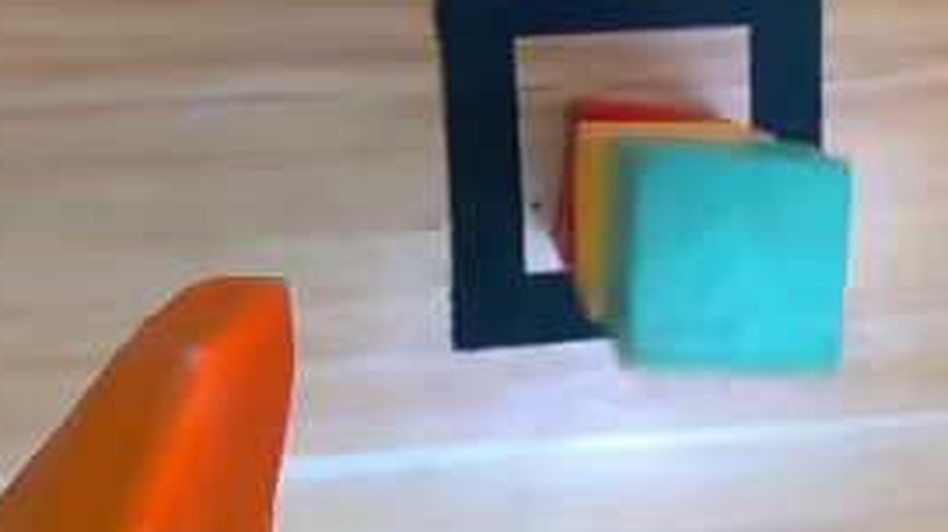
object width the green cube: 4.3 cm
